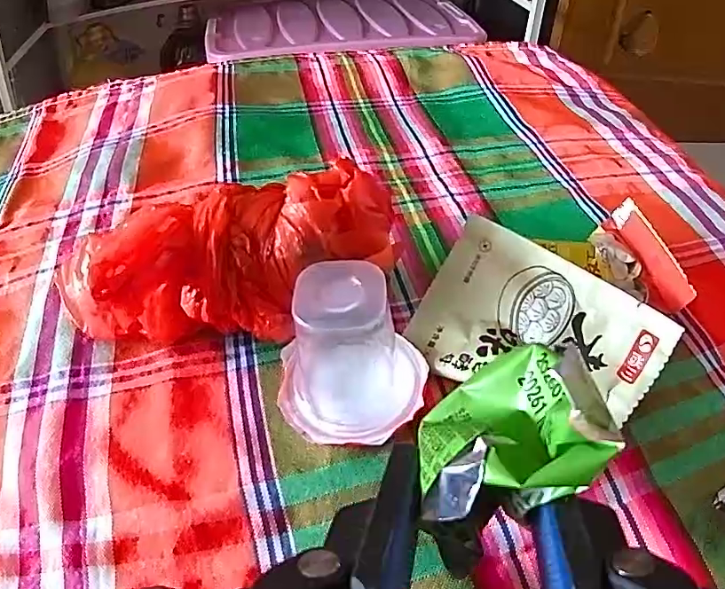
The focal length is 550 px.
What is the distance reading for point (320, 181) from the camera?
0.161m

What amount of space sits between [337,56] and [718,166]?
4.492 ft

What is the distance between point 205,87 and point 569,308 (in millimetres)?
246

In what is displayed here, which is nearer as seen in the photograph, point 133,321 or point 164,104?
point 133,321

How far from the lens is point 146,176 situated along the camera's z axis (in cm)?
25.0

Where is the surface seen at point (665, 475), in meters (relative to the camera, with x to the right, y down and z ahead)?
(0.090, 0.056, 0.141)

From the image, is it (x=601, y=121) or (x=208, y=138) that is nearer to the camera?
(x=208, y=138)

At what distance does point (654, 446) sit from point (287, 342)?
0.408 feet

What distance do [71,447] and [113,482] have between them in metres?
0.021

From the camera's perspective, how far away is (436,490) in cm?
9.5

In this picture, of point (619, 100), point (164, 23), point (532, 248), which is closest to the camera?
point (532, 248)

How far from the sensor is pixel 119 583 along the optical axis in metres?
0.122

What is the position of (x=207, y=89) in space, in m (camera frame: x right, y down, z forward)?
(-0.096, -0.120, 0.299)

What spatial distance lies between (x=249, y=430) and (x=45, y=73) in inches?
46.93

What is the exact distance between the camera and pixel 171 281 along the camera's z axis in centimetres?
15.3

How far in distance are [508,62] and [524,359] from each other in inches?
12.68

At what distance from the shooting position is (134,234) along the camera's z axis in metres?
0.146

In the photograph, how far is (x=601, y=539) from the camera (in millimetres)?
76

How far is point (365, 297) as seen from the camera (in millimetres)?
137

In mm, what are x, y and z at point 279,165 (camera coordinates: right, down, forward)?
(-41, -61, 256)

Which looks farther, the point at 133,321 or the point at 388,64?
the point at 388,64

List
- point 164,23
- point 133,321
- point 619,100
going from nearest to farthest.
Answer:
point 133,321 < point 619,100 < point 164,23

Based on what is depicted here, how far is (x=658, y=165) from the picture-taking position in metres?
0.264
